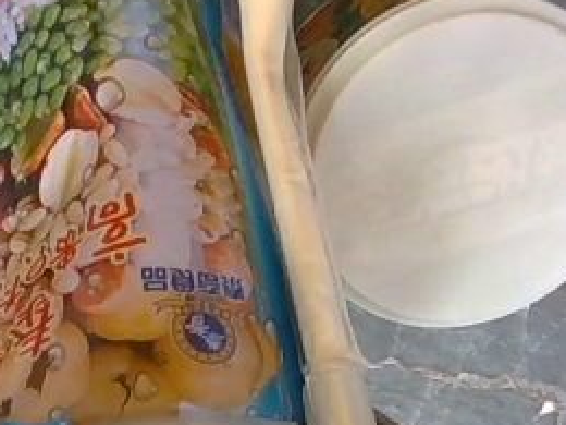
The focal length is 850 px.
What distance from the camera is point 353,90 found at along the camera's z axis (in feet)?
0.546

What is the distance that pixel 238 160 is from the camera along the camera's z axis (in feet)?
0.448

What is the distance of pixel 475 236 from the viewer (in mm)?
174

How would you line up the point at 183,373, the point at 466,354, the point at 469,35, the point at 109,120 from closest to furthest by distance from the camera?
the point at 183,373 < the point at 109,120 < the point at 469,35 < the point at 466,354

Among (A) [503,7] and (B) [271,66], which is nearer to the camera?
(B) [271,66]

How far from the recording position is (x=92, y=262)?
0.117 m

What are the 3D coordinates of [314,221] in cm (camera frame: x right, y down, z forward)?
(0.4, 0.1, 12.7)

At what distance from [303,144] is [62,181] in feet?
0.122

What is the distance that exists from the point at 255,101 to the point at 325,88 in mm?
32

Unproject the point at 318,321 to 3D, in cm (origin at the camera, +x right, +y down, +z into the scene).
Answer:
(0.5, 1.5, 11.9)

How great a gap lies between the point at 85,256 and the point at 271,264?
0.093 ft

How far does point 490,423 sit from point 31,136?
196 millimetres

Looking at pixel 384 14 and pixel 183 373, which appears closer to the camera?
pixel 183 373

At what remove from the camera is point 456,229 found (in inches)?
6.83

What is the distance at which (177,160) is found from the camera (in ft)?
0.423

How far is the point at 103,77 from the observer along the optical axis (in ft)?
0.443

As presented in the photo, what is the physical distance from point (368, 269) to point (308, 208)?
50mm

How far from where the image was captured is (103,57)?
0.451 ft

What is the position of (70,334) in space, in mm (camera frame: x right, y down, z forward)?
(-29, 16, 112)

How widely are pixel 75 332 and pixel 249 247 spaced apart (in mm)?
30

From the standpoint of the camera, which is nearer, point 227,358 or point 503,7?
point 227,358

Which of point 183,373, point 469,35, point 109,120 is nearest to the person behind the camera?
point 183,373

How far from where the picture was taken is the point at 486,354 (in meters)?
0.268
